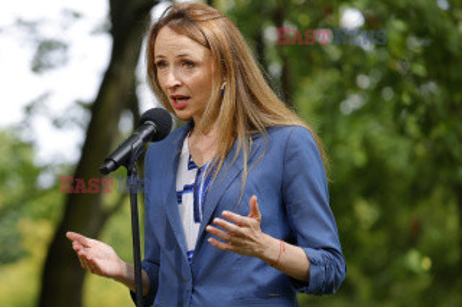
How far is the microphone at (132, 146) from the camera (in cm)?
548.8
